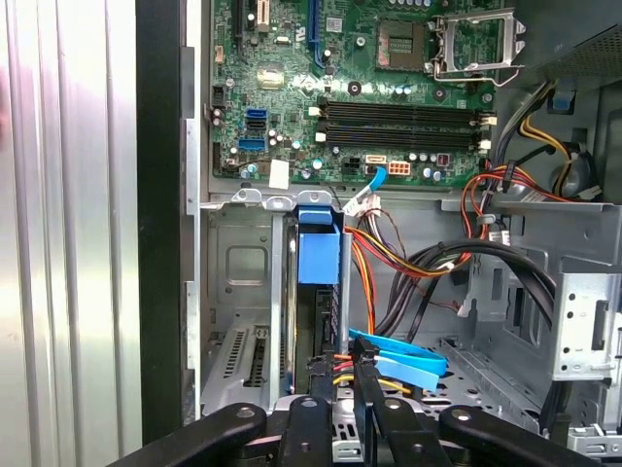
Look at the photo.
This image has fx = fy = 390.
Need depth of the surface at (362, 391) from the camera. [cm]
12.7cm.
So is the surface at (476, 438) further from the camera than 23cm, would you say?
Nope.
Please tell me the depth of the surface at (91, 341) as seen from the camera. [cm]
35.5cm.
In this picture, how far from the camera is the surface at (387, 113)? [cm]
33.3cm.
